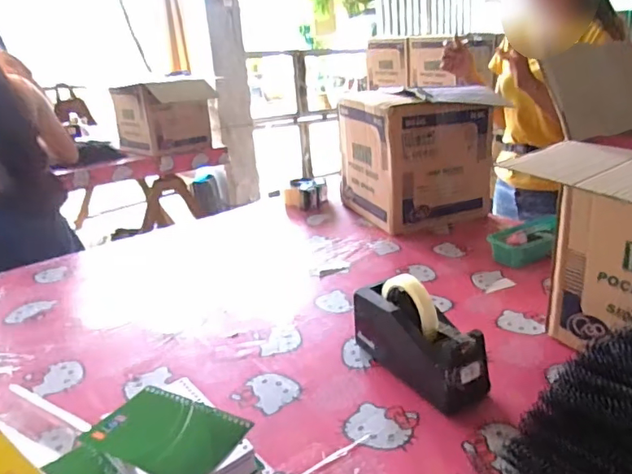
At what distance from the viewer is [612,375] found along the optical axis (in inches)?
20.32

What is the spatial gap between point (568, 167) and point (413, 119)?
588 mm

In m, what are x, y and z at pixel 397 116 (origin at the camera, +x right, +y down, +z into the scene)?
(0.175, -0.256, 1.071)

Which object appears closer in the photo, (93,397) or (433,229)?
(93,397)

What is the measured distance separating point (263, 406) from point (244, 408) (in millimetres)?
24

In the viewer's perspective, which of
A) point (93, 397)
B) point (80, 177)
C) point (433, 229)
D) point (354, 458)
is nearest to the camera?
point (354, 458)

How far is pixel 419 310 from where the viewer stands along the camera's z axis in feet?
2.119

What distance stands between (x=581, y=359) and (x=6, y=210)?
1.754m

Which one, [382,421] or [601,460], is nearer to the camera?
[601,460]

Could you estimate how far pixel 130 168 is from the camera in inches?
86.97

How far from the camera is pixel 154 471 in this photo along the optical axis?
0.434m

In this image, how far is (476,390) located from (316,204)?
32.06 inches

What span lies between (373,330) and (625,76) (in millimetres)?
567

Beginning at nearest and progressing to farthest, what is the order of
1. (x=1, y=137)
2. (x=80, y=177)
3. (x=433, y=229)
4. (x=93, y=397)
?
1. (x=93, y=397)
2. (x=433, y=229)
3. (x=1, y=137)
4. (x=80, y=177)

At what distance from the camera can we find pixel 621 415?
0.488 meters

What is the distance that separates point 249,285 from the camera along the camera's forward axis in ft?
3.376

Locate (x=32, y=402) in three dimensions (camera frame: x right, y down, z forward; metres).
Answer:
(-0.337, 0.199, 0.671)

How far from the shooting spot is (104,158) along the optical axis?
6.929ft

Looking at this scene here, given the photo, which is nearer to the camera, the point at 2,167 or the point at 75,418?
the point at 75,418

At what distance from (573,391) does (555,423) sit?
0.132 feet

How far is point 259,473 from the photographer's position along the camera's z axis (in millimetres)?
459

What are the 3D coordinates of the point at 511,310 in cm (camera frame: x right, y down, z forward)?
(32.2, 12.1, 81.8)

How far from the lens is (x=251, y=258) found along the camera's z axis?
114.5 cm
